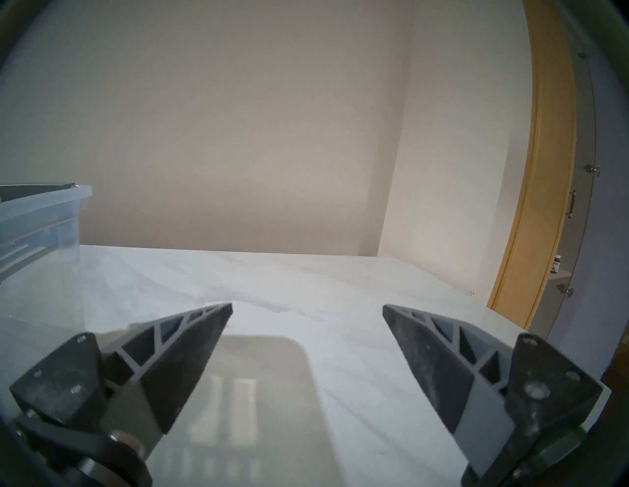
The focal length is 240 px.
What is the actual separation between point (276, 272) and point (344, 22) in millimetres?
1033

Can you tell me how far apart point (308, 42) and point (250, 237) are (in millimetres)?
826

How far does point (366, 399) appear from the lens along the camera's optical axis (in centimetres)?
30.1

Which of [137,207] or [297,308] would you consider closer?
[297,308]

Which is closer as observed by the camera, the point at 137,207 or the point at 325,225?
the point at 137,207

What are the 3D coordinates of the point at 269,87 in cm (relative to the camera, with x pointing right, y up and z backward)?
(-15.9, 58.4, -86.4)

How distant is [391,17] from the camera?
887 millimetres

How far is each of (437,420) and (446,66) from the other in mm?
1071

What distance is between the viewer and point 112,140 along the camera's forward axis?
29.90 inches

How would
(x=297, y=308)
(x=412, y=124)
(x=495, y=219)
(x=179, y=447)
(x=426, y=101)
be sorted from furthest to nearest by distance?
(x=412, y=124) > (x=426, y=101) > (x=495, y=219) > (x=297, y=308) > (x=179, y=447)

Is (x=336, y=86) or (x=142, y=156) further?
(x=336, y=86)

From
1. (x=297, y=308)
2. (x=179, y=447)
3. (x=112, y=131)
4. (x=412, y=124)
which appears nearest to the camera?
(x=179, y=447)

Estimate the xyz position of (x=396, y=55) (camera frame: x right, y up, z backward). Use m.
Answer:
(0.382, 0.821, -0.946)

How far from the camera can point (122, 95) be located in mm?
724

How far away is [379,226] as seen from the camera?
1159 mm

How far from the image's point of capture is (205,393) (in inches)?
10.80

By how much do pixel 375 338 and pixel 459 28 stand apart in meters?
1.071

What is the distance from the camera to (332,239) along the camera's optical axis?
3.647ft

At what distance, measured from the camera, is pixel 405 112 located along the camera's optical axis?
3.345 feet

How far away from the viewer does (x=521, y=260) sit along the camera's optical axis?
747 millimetres

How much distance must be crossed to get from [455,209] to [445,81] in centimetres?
48.6

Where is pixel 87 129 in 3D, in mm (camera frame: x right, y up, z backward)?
(-827, 411, -714)

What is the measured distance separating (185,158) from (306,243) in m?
0.598
